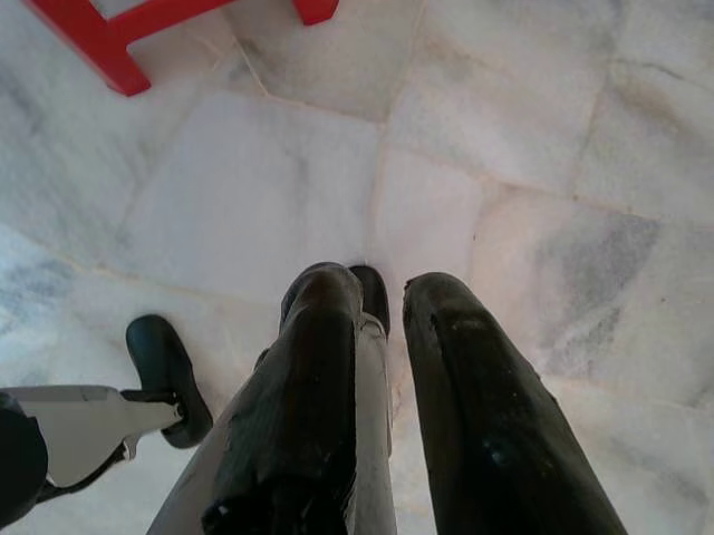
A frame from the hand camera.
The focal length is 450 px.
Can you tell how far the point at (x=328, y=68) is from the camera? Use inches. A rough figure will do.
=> 25in.
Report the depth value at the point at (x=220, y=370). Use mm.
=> 656mm.
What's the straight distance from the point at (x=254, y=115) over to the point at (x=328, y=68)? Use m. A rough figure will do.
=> 0.12m.
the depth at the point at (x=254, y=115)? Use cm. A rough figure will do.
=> 64cm.
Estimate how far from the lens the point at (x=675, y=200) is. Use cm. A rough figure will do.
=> 65cm.
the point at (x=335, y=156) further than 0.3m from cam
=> Yes.
